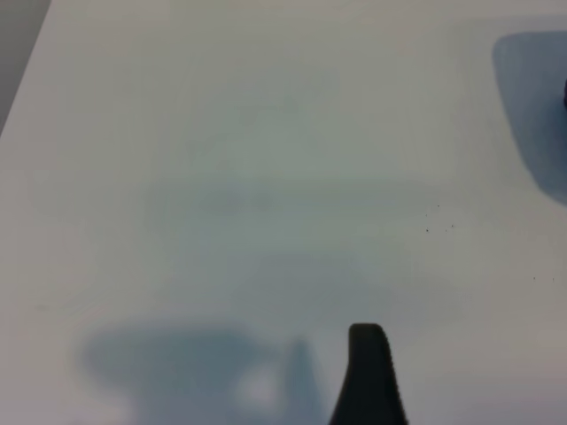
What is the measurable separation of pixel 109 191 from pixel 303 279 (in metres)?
0.222

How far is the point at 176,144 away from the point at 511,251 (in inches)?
14.06

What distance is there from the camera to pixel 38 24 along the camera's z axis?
0.613 m

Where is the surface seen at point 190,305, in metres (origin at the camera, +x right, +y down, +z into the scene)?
(-0.088, 0.094, 0.409)

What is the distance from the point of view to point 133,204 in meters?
0.466

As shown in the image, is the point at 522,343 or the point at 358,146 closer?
the point at 522,343

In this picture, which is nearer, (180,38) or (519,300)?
(519,300)

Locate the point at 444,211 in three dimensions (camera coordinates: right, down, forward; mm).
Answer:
(153, 10, 454)

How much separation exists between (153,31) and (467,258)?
474 millimetres

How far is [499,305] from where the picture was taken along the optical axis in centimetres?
40.4

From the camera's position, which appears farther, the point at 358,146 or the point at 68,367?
the point at 358,146

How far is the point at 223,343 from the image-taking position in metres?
0.391

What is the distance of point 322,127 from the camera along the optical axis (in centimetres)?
51.4

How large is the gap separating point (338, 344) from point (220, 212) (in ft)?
0.563

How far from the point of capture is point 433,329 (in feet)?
1.290

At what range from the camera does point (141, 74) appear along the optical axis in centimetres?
56.3

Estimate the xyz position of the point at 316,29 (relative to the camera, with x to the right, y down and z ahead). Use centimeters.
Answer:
(3.6, -22.4, 60.0)

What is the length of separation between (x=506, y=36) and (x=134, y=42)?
0.476 metres

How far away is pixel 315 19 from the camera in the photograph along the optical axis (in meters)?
0.611

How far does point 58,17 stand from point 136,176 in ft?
0.989

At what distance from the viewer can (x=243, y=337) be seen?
393mm
